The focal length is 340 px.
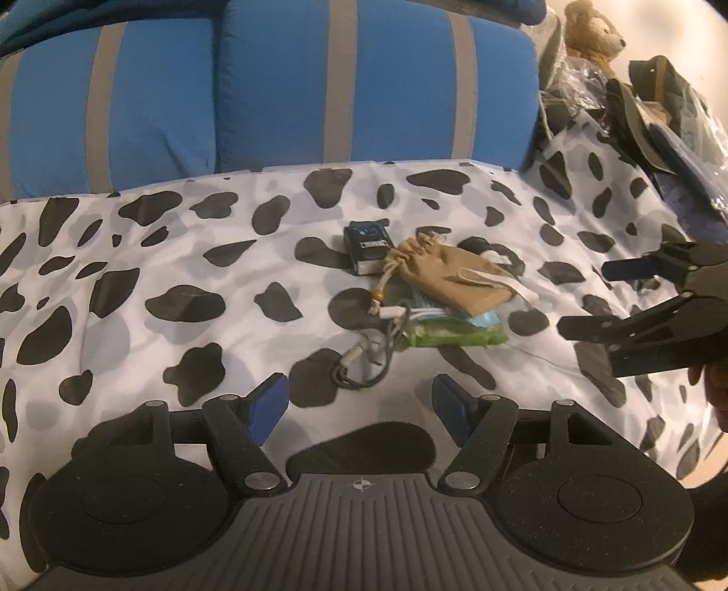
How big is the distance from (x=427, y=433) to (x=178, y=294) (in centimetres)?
27.0

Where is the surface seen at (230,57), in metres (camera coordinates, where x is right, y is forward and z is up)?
(-0.201, 0.387, 0.378)

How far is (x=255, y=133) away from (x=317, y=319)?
0.337 metres

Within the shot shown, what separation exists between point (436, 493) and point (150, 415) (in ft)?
0.256

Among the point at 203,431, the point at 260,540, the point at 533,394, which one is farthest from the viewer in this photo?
the point at 533,394

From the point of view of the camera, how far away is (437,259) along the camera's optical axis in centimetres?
34.3

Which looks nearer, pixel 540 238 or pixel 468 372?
pixel 468 372

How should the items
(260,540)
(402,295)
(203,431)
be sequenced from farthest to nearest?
(402,295) > (203,431) > (260,540)

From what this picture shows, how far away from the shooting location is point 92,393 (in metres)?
0.213

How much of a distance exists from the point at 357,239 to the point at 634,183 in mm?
519

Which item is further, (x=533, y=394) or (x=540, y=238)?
(x=540, y=238)

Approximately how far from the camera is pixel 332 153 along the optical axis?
50.2 cm

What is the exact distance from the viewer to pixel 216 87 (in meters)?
0.417

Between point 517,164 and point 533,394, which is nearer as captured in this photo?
point 533,394

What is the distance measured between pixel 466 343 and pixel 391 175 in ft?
1.069

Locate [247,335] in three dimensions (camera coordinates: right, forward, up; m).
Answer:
(-0.102, 0.290, -0.028)

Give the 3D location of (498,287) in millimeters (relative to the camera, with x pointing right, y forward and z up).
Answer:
(128, 299, 15)

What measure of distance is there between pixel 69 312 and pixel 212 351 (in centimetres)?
19.9

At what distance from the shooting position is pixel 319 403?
0.255 metres

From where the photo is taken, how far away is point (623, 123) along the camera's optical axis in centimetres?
46.3

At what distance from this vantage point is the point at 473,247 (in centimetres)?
37.3

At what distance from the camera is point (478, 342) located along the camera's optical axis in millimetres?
309

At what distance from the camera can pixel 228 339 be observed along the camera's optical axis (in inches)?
11.04
